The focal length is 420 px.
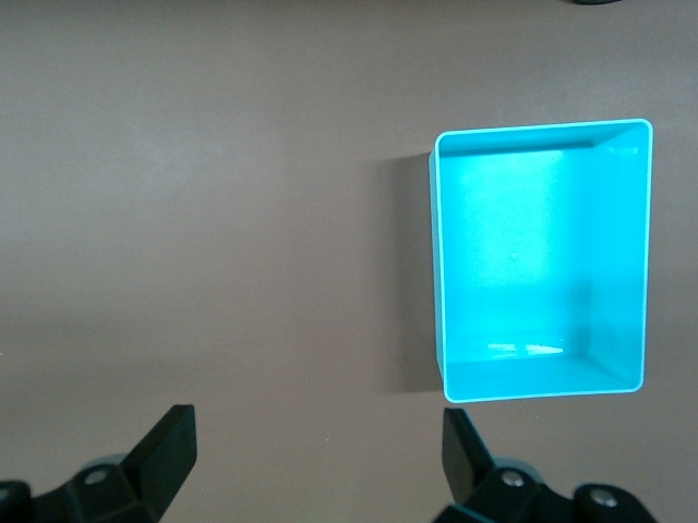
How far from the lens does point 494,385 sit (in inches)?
21.17

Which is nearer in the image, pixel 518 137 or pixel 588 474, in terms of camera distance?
pixel 518 137

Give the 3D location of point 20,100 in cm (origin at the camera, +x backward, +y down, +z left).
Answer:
(-56.3, -21.9, 44.6)

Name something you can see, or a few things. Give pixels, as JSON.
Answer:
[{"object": "bin", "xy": [436, 272]}]

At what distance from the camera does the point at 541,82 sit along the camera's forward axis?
0.551m

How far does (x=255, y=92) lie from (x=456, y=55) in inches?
10.55

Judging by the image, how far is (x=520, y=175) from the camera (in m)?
0.570

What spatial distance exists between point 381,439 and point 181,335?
1.089 ft

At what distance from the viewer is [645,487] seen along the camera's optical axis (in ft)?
2.080

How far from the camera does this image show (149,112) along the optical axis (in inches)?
22.18

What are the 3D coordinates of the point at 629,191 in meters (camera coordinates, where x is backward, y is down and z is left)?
(-0.504, -0.087, -0.335)

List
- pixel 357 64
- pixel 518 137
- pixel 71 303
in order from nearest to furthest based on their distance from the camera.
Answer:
pixel 518 137
pixel 357 64
pixel 71 303

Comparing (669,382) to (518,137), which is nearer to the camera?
(518,137)

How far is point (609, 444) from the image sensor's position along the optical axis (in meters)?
0.625

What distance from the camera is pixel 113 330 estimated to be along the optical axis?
60.9cm

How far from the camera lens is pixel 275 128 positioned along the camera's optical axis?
564mm

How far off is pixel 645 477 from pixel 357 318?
0.501 metres

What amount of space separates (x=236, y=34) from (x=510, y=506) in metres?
0.605
